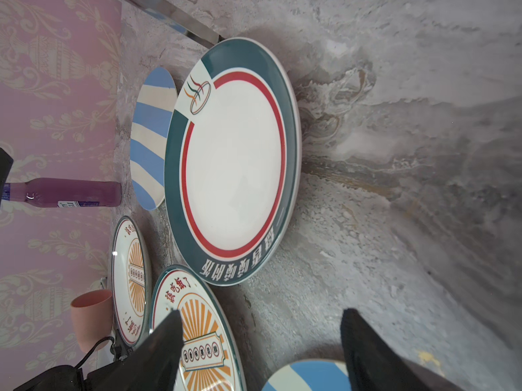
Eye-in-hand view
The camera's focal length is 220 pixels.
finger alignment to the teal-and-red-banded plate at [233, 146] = left: 2.4 cm, up: 2.9 cm
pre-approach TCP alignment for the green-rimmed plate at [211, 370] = left: 5.0 cm, down: 17.0 cm
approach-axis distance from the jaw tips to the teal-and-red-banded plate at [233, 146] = 15.3 cm
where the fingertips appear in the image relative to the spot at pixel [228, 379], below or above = above
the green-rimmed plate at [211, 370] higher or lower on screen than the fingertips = lower
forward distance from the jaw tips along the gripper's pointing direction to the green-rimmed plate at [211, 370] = 6.9 cm
